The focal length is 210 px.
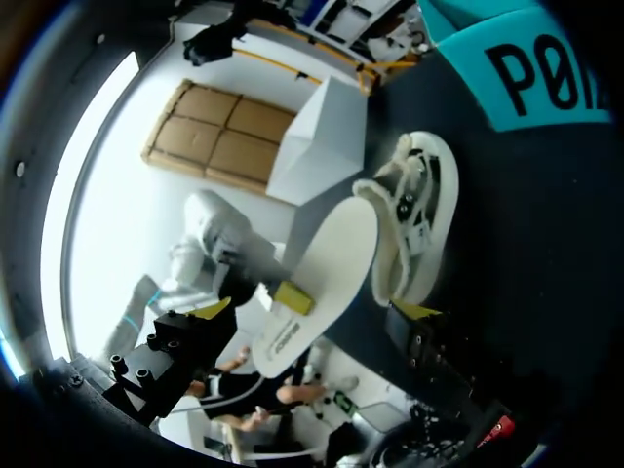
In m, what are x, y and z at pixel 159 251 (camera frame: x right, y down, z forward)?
(-1.136, 0.149, 1.222)

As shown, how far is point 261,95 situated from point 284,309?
6.387ft

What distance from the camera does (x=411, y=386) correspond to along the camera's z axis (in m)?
0.19

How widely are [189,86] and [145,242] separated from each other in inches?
53.30

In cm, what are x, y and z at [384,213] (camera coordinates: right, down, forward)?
(8.7, -2.2, 24.0)

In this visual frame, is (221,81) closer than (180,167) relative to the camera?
No

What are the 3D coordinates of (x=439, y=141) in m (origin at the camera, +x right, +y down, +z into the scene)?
(0.177, -0.125, 0.231)

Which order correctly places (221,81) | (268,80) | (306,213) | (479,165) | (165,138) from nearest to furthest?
(479,165)
(306,213)
(165,138)
(221,81)
(268,80)

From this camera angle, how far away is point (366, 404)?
95.5cm

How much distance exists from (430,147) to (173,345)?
31.6 cm

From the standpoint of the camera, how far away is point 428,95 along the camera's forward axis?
30.0 cm

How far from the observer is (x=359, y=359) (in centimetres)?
29.8

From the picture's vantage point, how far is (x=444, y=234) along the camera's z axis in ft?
0.75

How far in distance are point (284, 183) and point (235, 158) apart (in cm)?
98.1

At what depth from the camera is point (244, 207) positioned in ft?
4.97

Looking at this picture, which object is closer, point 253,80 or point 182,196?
point 182,196

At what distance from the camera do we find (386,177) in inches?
9.26

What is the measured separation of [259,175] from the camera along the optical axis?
1439mm

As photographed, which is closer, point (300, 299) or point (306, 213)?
point (300, 299)

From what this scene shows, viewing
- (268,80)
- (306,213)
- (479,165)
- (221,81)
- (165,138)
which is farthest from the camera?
(268,80)

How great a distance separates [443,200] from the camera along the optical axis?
0.723ft

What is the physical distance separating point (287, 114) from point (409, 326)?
181.6 cm

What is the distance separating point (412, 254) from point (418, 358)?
0.17m
